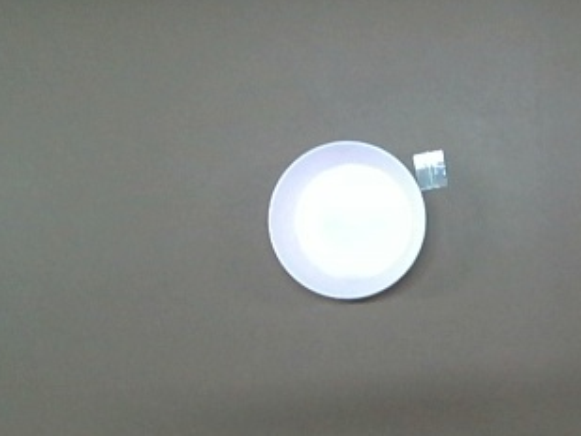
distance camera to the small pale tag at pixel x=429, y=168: 58.4 cm.
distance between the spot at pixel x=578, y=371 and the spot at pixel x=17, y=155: 49.4 cm.
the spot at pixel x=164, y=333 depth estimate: 62.3 cm.
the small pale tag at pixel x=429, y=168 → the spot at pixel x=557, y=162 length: 10.4 cm.
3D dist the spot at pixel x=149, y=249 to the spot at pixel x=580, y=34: 39.3 cm.
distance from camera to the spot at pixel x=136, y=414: 62.5 cm.
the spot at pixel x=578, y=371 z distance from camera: 55.5 cm.
